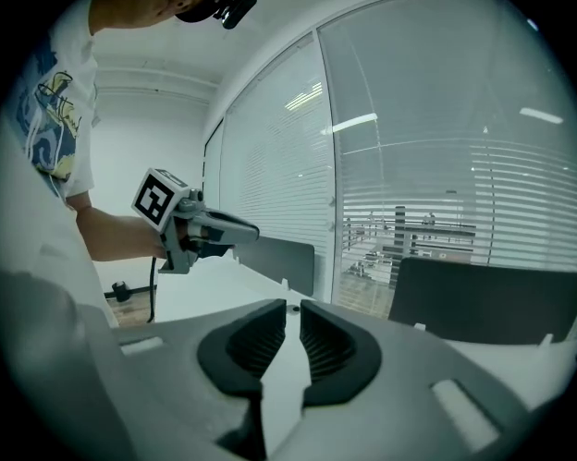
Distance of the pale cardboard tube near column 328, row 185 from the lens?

I can't spot any pale cardboard tube.

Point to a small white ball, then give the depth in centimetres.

There isn't a small white ball in this view.

Judging by depth only, is the point at column 337, row 231 nearer to the viewer than the slatted pane near column 412, row 236? Write 1 for yes and 0 for no.

0

For the log: distance between the point at column 207, row 188 and the point at column 200, row 175?

61.3 cm

